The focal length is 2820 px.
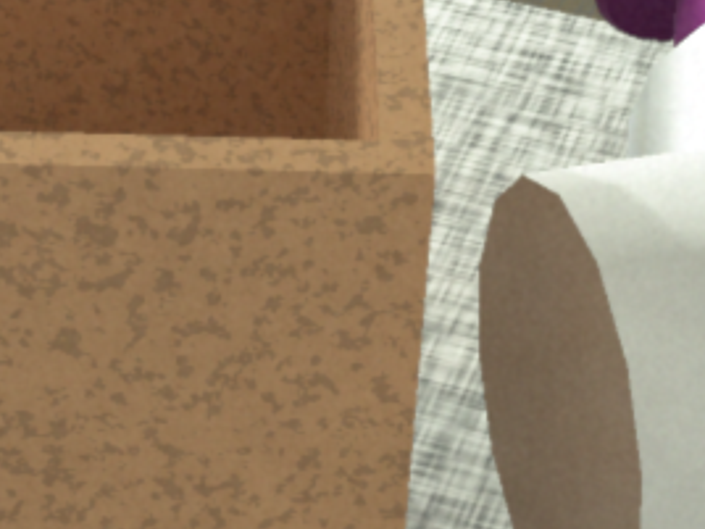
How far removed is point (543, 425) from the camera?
0.56m

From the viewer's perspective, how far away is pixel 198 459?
41.6 cm

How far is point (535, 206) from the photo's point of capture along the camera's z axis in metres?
0.55

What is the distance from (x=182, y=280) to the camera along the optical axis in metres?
0.40

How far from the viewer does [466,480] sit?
0.66 metres

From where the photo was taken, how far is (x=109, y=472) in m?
0.42
